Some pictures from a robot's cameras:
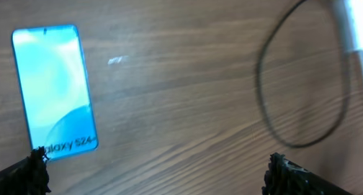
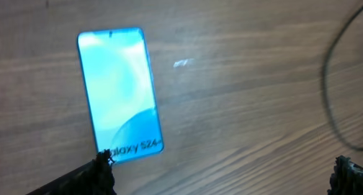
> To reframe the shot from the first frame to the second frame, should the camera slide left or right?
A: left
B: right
A: left
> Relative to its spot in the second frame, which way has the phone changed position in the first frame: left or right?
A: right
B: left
B: left
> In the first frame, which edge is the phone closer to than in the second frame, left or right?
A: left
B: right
A: left
